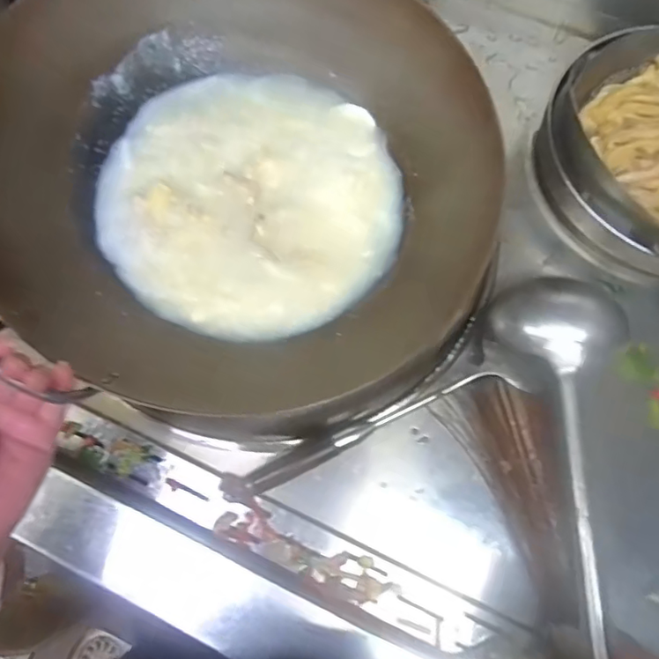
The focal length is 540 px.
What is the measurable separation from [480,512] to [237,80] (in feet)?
1.739

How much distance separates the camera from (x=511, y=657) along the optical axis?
1.729 feet

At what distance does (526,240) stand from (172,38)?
0.469 metres

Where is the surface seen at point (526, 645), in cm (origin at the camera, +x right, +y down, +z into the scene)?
(18.2, 29.5, 53.3)

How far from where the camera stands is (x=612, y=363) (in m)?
0.610

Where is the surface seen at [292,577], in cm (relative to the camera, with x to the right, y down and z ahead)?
(-3.7, 23.7, 52.5)

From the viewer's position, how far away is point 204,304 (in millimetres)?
532

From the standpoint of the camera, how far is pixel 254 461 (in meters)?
0.558

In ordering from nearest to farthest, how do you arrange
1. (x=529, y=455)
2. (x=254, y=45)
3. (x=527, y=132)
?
(x=529, y=455) → (x=254, y=45) → (x=527, y=132)

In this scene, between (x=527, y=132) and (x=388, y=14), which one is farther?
(x=527, y=132)

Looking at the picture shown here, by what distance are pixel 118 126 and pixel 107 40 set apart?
8.6 cm

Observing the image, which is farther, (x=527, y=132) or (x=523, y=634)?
(x=527, y=132)

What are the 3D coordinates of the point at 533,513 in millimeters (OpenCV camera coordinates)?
(188, 170, 525)

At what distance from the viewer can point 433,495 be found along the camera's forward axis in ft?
1.828

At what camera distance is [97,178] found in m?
0.563

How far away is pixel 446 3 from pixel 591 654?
74.0 centimetres

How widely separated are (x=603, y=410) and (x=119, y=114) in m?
0.617

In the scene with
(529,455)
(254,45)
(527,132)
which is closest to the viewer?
(529,455)

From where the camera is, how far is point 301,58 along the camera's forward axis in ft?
1.958

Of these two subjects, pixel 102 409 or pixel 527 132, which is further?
pixel 527 132

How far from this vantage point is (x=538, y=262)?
25.52 inches

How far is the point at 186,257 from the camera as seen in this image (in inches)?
21.25

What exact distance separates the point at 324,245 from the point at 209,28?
27.7cm
